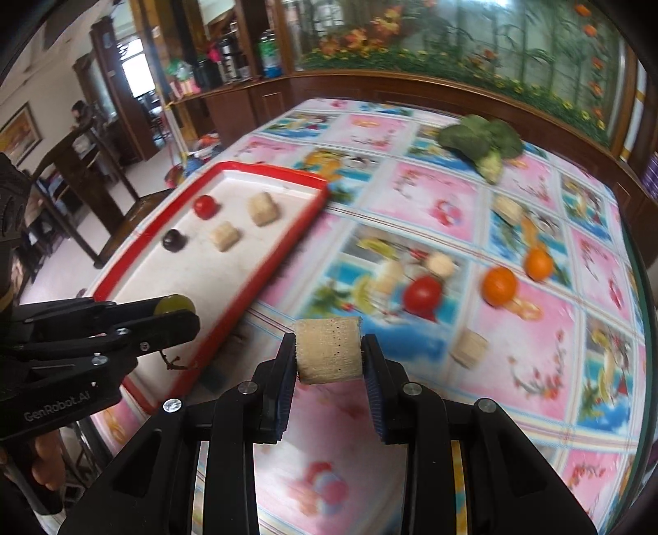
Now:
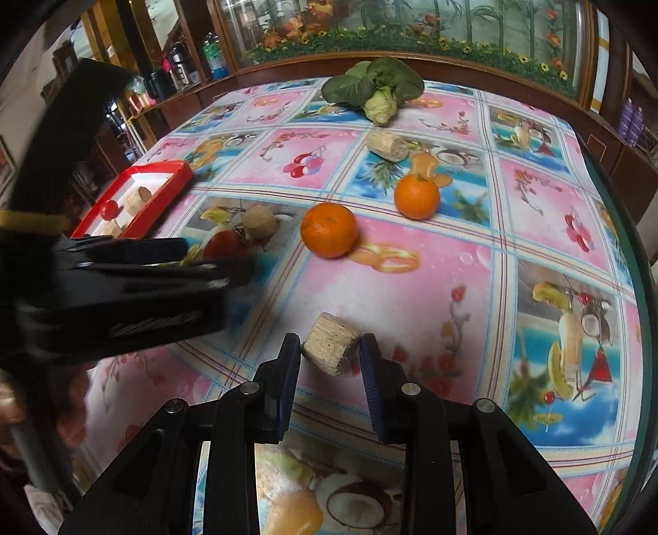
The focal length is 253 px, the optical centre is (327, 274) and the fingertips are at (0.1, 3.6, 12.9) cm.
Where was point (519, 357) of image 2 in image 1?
[586, 376]
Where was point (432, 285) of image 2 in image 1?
[548, 330]
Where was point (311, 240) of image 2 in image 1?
[495, 294]
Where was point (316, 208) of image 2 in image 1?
[495, 269]
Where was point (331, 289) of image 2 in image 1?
[498, 330]
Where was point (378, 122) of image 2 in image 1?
[490, 180]
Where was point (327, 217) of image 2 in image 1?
[504, 278]
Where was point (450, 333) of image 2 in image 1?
[558, 361]
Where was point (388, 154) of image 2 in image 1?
[513, 221]
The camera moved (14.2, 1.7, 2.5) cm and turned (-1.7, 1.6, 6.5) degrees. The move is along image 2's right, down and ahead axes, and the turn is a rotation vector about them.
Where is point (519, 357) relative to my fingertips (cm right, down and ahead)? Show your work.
Same point in image 1: (586, 376)
Lens distortion: too large to triangulate
Depth by eye ≈ 11.0 cm
Right of the camera ≈ 11.2 cm
Down from the camera ≈ 4.8 cm
From the fingertips = (right, down, depth) - fingertips = (11.2, 4.8, 11.0) - (0.1, 3.6, 12.9) = (11.1, 1.2, -1.9) cm
Between the fingers? no
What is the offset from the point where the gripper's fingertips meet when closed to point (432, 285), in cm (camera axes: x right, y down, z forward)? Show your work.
Same point in image 1: (548, 330)
Lens distortion: too large to triangulate
Depth by eye ≈ 14.5 cm
Right of the camera ≈ 6.4 cm
Down from the camera ≈ 0.7 cm
From the fingertips = (right, down, depth) - fingertips = (6.4, 0.7, 14.5) - (0.1, 3.6, 12.9) = (6.3, -2.9, 1.6) cm
Between the fingers? no
